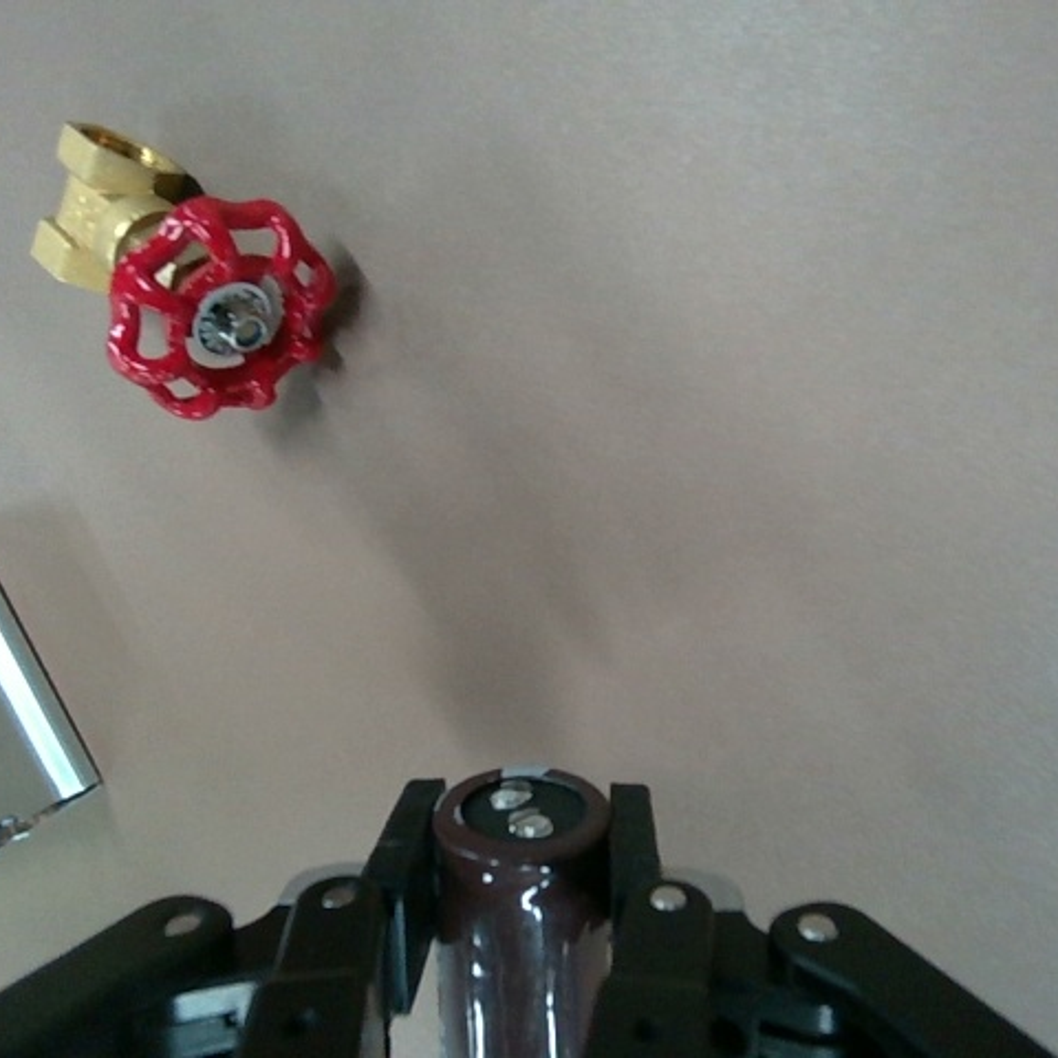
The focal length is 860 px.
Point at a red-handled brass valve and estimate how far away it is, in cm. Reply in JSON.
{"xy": [201, 281], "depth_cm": 17.1}
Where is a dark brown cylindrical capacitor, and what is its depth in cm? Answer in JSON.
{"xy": [519, 832], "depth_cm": 14.1}
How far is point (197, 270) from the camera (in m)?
0.17
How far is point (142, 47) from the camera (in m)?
0.21
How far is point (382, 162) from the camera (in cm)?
19.6
